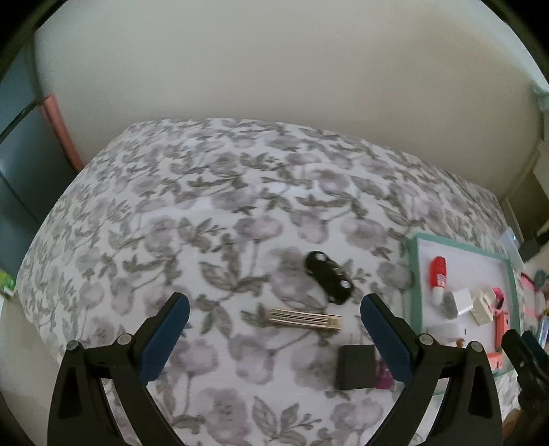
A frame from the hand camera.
The point at (284, 220) from the point at (328, 271), distance? I need it in inches.

~4.3 inches

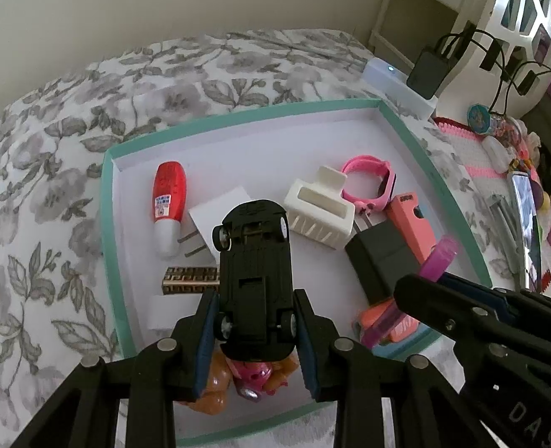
The point at (320, 446) from the point at (186, 244), distance? I need it in inches.

~7.1 inches

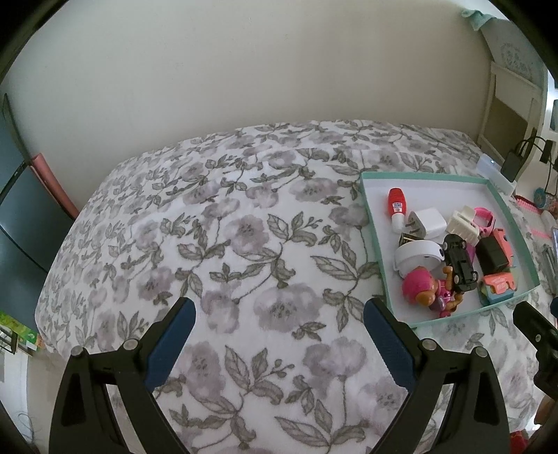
The point at (421, 227) from the point at (304, 250), distance? I need it in inches.

~6.3 inches

